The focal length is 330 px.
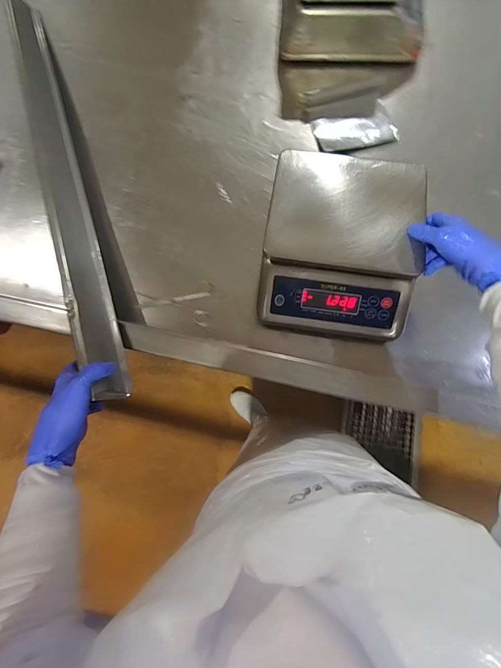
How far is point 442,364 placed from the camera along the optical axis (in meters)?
0.530

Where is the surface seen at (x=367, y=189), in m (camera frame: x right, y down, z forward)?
(0.173, -0.215, 0.479)

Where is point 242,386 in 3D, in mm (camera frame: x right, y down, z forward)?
(-29, 202, 1315)

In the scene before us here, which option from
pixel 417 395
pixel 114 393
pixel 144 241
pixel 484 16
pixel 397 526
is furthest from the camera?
pixel 484 16

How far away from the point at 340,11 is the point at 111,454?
1.419 meters

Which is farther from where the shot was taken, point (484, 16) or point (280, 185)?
point (484, 16)

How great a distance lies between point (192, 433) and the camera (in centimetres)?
126.0

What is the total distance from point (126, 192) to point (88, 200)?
68mm

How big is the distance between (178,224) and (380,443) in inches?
43.74

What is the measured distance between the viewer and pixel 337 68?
2.194 feet

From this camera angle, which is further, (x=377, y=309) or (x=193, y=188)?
(x=193, y=188)

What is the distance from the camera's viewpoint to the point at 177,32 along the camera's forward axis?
0.733m

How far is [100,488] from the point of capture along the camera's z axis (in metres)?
1.229

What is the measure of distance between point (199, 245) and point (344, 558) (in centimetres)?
53.5

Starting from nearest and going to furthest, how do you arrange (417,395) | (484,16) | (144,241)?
(417,395)
(144,241)
(484,16)

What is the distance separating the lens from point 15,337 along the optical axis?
1384 mm

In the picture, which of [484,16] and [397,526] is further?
[484,16]

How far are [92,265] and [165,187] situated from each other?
0.703 ft

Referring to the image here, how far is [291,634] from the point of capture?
162mm

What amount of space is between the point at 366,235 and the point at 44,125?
624 mm

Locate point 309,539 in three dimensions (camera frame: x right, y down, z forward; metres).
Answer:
(0.032, 0.109, 0.182)

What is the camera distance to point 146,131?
64.8 cm

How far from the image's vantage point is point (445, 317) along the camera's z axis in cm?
53.2
